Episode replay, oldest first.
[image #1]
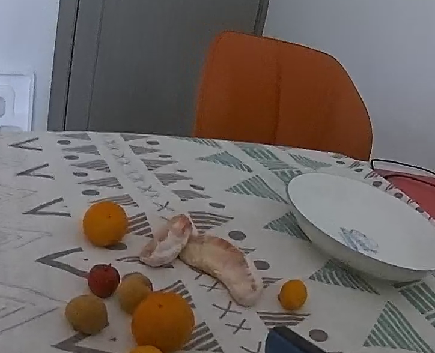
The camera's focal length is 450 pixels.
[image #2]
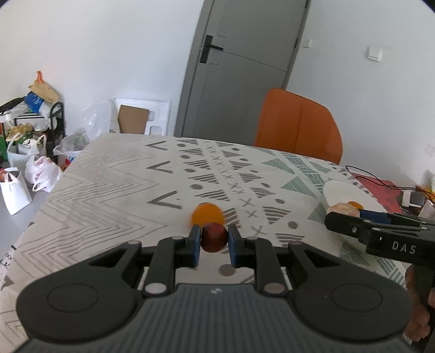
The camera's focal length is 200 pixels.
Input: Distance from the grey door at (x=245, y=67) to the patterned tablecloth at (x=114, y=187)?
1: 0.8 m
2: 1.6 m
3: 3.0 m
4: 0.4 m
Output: 2
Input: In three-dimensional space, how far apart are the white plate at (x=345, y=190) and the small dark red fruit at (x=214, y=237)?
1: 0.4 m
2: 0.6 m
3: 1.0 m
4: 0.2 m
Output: 1
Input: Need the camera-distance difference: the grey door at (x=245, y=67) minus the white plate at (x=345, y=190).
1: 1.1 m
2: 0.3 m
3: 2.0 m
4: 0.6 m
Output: 1
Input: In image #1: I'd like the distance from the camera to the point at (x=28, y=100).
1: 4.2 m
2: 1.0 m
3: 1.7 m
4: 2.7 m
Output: 3
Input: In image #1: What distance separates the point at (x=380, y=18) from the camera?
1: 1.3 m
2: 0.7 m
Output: 1
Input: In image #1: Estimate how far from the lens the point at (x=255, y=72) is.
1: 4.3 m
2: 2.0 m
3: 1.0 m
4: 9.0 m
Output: 3
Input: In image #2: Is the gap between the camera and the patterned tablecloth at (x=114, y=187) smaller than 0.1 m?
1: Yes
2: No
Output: 2
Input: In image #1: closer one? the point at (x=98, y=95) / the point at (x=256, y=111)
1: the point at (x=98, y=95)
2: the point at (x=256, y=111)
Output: 2
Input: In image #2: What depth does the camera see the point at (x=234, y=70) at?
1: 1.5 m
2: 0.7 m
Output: 1
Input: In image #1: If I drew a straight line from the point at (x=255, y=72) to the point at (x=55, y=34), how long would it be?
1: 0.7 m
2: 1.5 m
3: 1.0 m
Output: 3
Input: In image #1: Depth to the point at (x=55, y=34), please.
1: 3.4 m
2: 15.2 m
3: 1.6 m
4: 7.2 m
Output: 3
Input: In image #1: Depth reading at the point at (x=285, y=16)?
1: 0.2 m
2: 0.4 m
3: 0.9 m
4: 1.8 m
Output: 4
